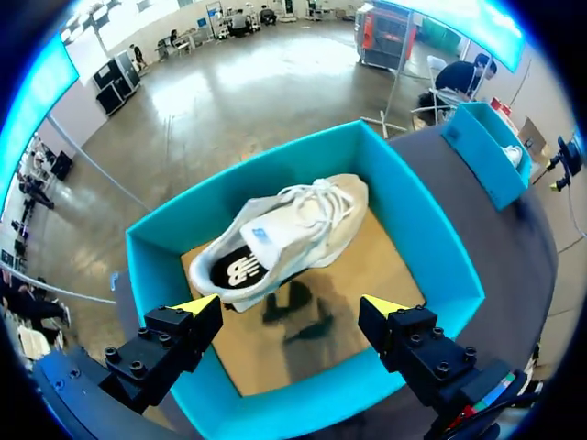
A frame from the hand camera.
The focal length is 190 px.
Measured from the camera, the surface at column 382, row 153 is 23.0 cm away.
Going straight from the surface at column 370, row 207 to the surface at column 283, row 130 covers 147.0 cm.
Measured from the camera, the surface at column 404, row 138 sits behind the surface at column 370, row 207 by 7.9 cm.
